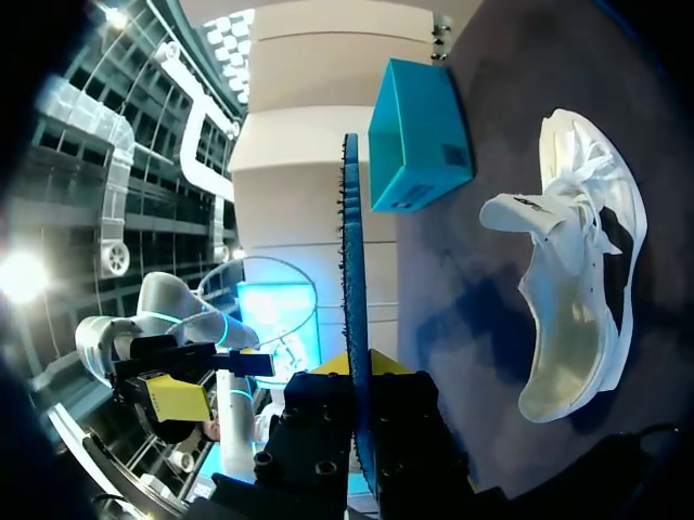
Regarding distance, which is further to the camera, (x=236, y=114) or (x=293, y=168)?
(x=236, y=114)

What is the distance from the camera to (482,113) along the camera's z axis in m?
0.301

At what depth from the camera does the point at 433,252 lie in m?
0.592

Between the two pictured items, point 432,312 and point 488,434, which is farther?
point 432,312

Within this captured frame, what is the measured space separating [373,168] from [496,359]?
2.124ft

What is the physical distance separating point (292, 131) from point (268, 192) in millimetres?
560

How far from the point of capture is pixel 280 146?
5.062ft

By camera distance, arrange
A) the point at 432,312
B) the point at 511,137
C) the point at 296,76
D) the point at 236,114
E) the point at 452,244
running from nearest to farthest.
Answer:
the point at 511,137, the point at 452,244, the point at 432,312, the point at 296,76, the point at 236,114

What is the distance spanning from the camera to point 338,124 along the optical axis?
5.492 feet

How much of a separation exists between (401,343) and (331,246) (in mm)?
1235

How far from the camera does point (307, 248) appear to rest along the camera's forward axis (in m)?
1.943

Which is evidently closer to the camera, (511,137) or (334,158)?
(511,137)

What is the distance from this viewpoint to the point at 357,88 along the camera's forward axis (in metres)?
1.643

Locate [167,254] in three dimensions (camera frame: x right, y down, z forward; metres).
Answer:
(-4.785, -0.312, 4.117)

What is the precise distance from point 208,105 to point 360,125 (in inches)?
196.19

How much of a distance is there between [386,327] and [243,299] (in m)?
1.350

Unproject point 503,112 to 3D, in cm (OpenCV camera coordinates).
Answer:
(22.4, -24.5, 24.7)

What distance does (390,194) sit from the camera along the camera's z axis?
508 mm

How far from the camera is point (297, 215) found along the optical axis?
1.782 metres

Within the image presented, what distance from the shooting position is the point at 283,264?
1935mm

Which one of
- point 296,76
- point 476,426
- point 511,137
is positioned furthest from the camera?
point 296,76

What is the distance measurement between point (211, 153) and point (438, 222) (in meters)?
6.833

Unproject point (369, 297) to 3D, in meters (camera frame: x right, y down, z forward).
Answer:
(0.067, 0.282, 2.092)
